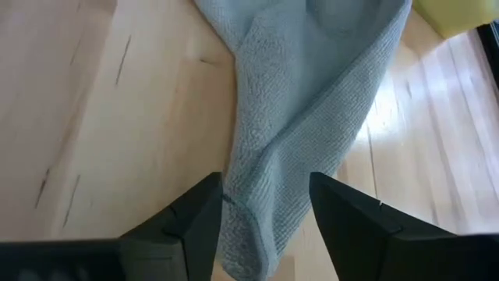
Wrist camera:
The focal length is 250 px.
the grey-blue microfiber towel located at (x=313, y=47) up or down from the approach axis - up
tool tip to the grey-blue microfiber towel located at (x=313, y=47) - 0.139 m
